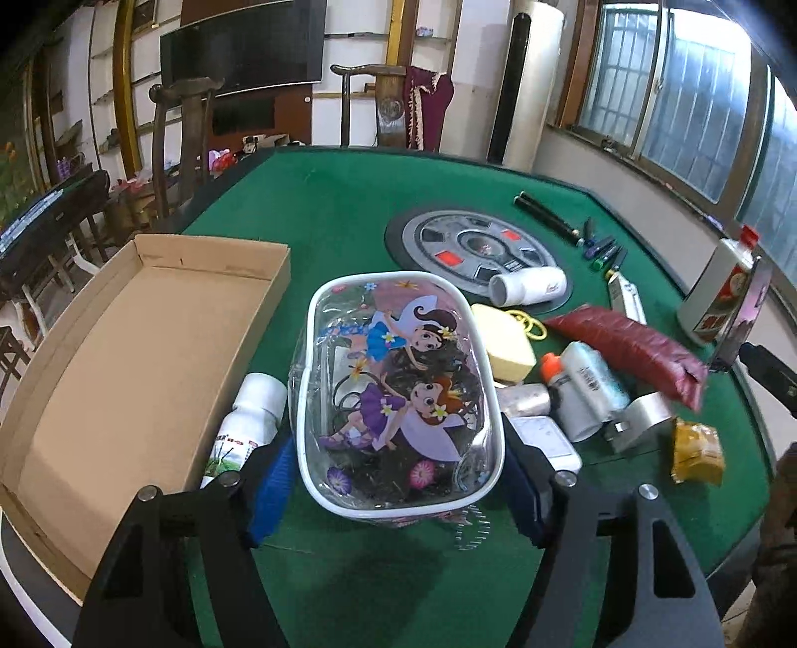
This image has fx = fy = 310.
gripper aperture needed for the cartoon pouch located at 394,404 (cm)? Round it. Say it as you would aloud.
Seven centimetres
Find the depth of the cartoon pouch located at 394,404. (in cm) Round it. Say it as you would aloud.
Ten centimetres
What's the depth of the white bottle located at 250,426 in this frame (cm)? Round it. Say it as you would aloud.
Fourteen centimetres
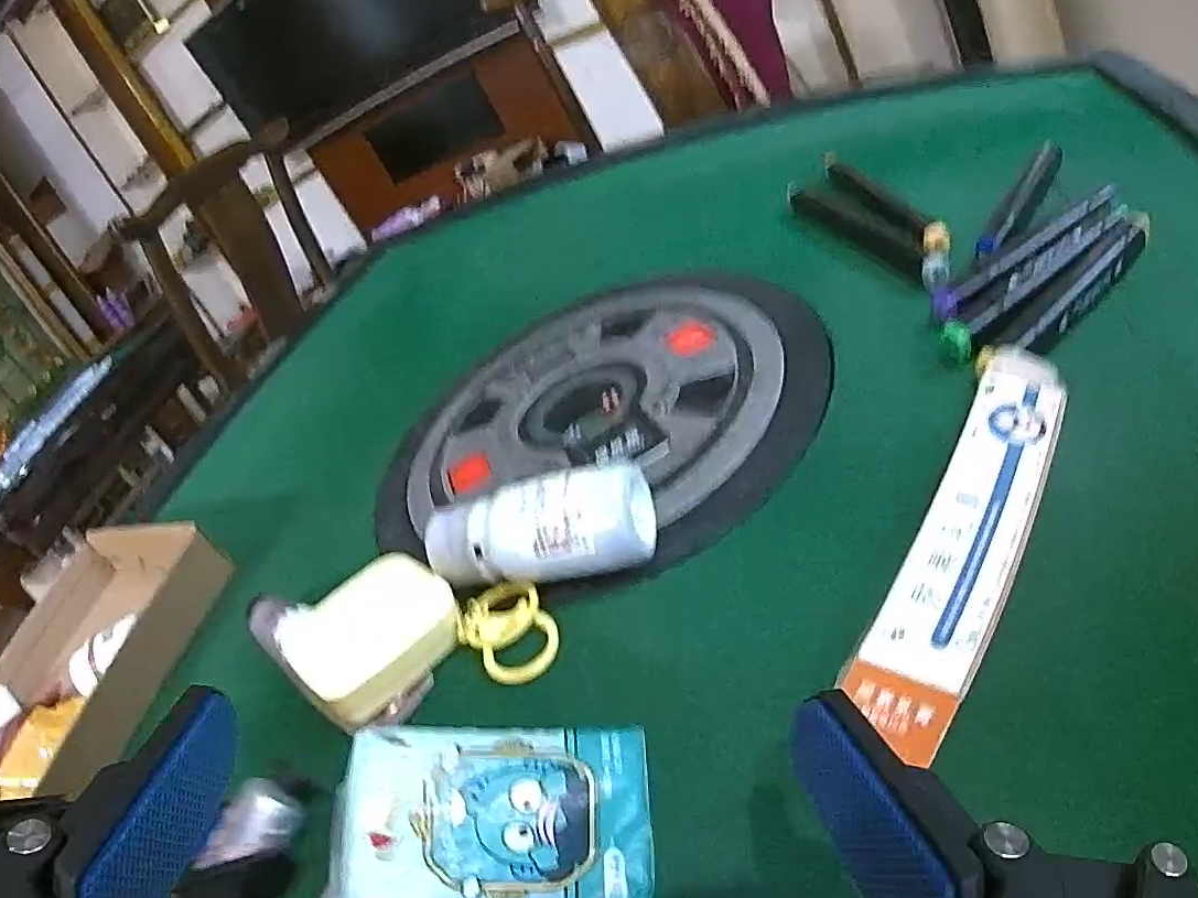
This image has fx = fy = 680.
gripper aperture needed for the white pill bottle located at 587,518 (cm)? Round it. Say it as you would aloud.
Four centimetres
Find the depth of the cardboard box located at 79,603. (in cm) Round it. Say it as you would aloud.
Forty-five centimetres
What's the depth of the white pill bottle located at 587,518 in this frame (cm)? Round it. Say it as you would aloud.
Twenty-two centimetres
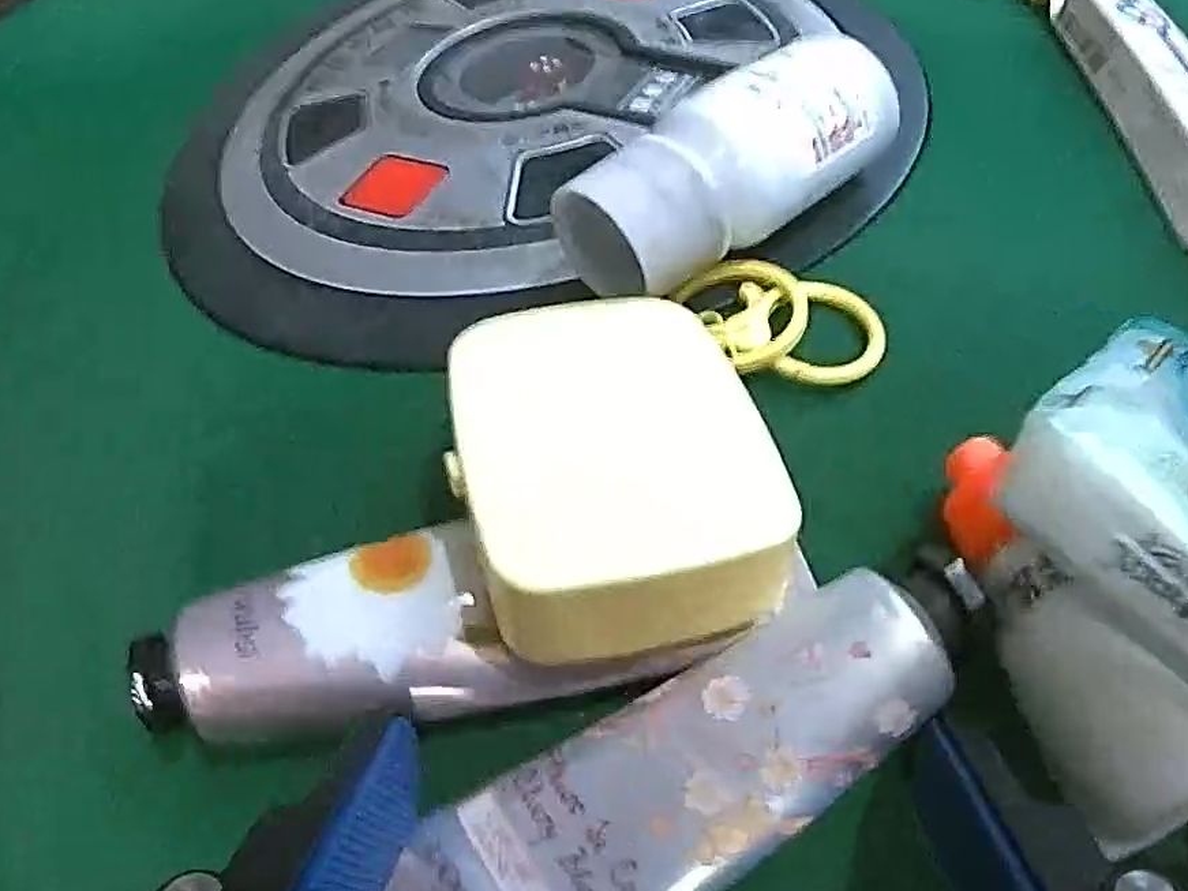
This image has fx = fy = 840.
gripper aperture needed for the yellow case located at 621,476 (cm)? Round it. Say it as you would aloud.
Four centimetres
Find the depth of the yellow case located at 621,476. (in cm) Round it. Say it as you would aloud.
Twelve centimetres
